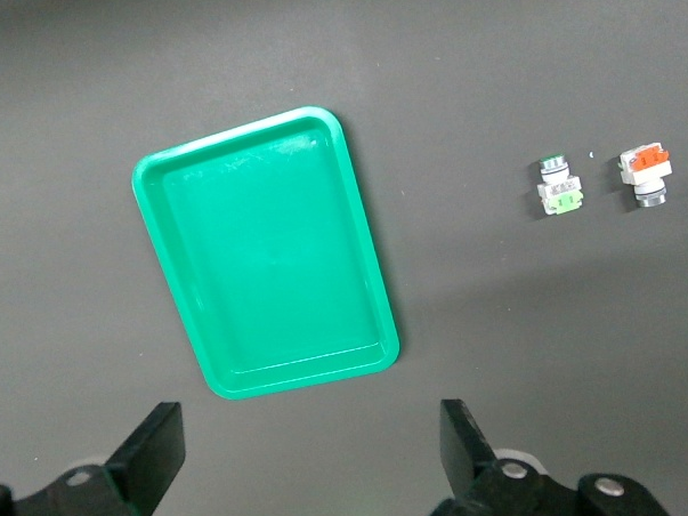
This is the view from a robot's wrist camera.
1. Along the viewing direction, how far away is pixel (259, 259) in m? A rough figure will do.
0.56
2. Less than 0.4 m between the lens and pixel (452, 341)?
No
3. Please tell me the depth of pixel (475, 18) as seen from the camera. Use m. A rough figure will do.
0.48
